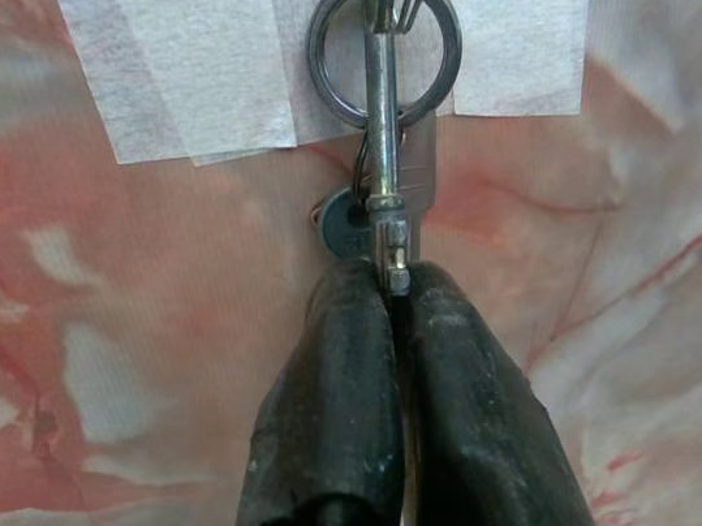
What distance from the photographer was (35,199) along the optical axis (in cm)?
9.6

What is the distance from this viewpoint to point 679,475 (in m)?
0.258

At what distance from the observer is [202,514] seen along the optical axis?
154mm

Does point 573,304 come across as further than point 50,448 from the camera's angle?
Yes

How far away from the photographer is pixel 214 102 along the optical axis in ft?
0.322

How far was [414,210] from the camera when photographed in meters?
0.121

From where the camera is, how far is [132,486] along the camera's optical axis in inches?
5.47

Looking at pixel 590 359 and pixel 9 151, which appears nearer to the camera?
pixel 9 151

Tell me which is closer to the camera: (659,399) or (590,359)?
(590,359)

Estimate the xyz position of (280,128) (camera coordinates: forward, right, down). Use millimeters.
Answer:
(104, -14, -27)

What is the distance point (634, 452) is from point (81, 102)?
245 mm

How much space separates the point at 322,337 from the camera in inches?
2.72

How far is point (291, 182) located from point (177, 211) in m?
0.024

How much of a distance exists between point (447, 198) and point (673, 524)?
273 millimetres

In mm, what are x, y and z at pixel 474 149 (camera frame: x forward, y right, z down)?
(121, 28, -26)

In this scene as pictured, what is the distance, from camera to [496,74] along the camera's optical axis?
113 millimetres
